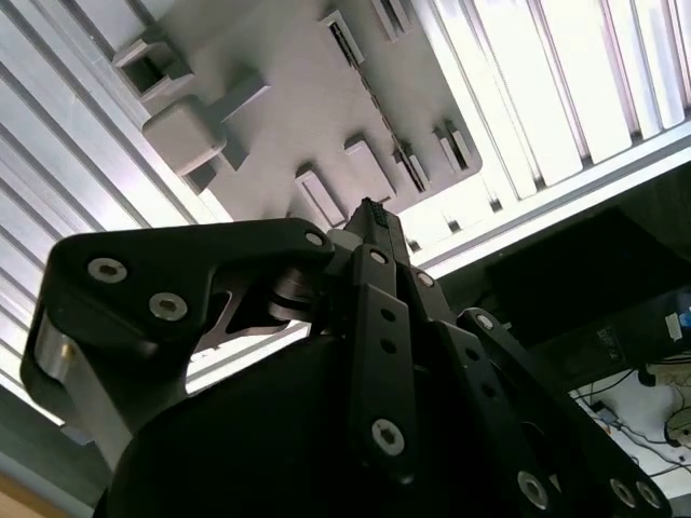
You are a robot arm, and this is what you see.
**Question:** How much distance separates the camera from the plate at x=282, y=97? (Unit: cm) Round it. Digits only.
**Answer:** 32

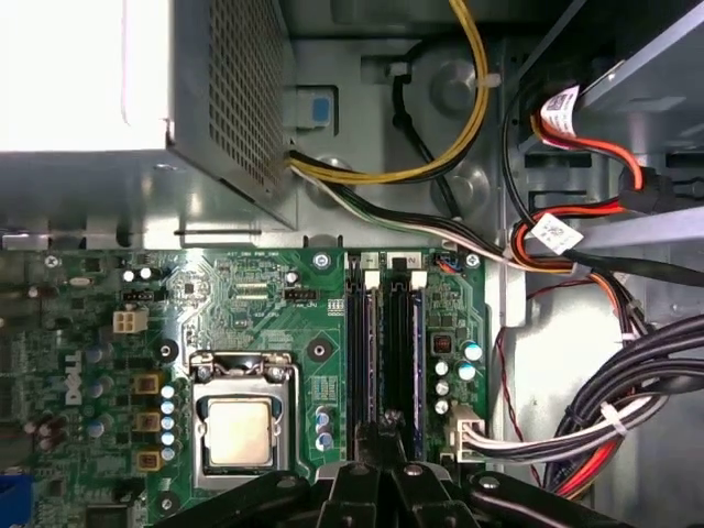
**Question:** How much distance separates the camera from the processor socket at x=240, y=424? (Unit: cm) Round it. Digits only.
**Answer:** 20

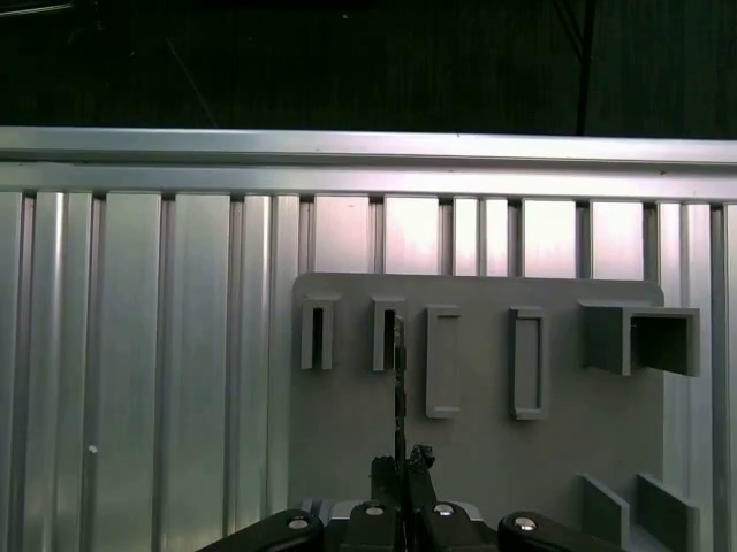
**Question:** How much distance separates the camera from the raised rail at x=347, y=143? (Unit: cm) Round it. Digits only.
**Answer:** 26

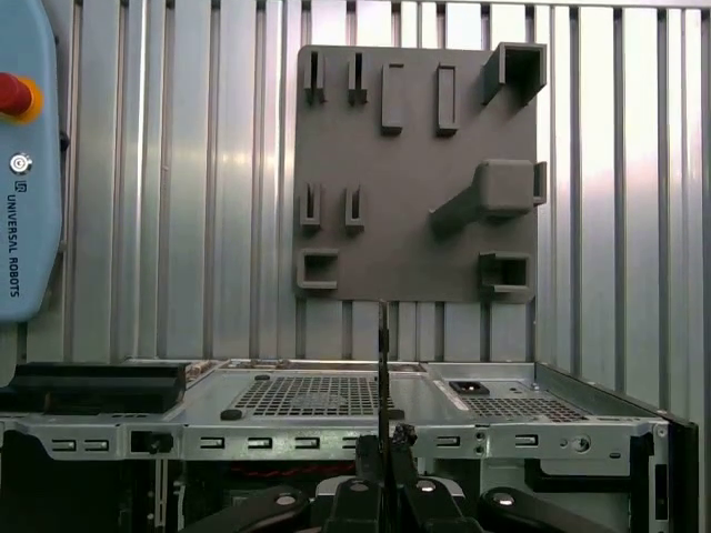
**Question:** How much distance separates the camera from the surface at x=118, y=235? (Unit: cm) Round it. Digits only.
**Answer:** 37

